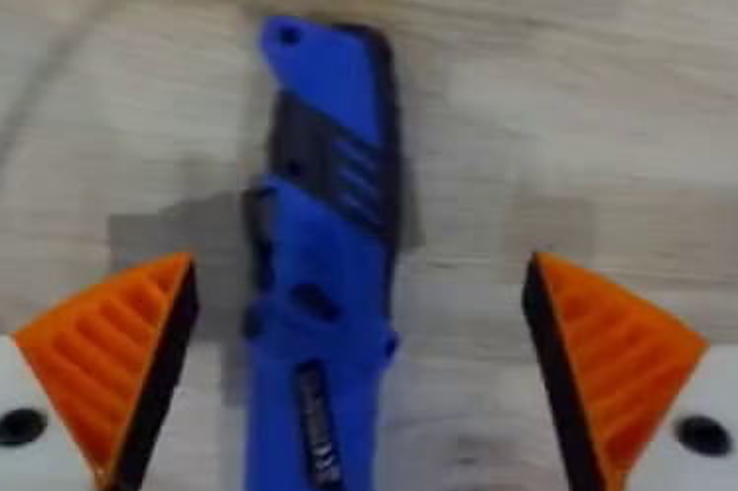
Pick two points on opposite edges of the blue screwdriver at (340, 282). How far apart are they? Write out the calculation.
Physical size ≈ 4.5 cm
Endpoints: (255, 279), (391, 284)
Apparent size = sqrt((391 - 255)^2 + (284 - 279)^2) = 136 px
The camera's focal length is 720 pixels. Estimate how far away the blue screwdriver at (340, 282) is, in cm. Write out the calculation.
Distance = focal length * physical size / apparent size = 720 * 4.5 / 136 = 23.8 cm
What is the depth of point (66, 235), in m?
0.255
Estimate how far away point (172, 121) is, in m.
0.254
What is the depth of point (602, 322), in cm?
17.9
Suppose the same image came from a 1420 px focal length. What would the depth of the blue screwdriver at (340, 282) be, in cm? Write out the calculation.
Distance = focal length * physical size / apparent size = 1420 * 4.5 / 136 = 47.0 cm
